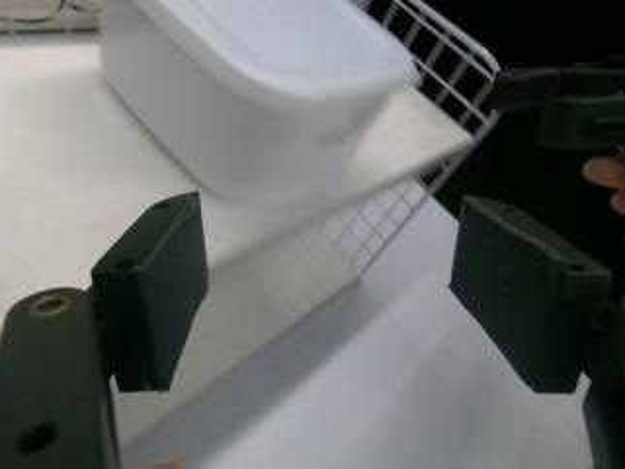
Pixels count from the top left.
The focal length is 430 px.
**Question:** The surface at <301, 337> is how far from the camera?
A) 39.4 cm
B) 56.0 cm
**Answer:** A

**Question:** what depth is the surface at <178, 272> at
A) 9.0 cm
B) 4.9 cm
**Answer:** A

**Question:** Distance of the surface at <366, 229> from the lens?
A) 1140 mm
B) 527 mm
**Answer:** B

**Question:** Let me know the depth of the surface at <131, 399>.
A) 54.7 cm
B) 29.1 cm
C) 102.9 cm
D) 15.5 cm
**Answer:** B

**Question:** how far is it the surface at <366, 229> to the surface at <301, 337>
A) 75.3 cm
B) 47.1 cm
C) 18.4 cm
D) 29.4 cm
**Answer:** C

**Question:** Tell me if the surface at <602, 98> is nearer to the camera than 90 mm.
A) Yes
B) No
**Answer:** B

